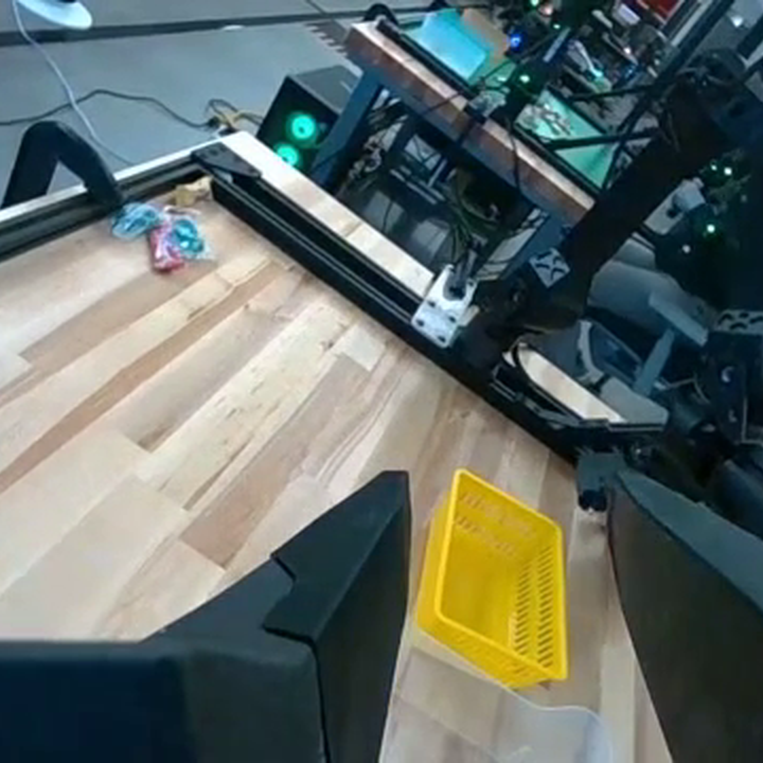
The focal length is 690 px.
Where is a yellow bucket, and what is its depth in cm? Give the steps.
Position in the image: (490, 586)
Opposite edges: (492, 486), (492, 677)
Size in the image = 677 - 486 = 191 px
Physical size ≈ 15.7 cm
Depth = focal length × physical size / size in the image = 690 × 15.7 / 191 = 56.7 cm
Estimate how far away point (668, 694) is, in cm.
8.5
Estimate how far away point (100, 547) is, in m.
0.42
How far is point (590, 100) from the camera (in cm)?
255.7
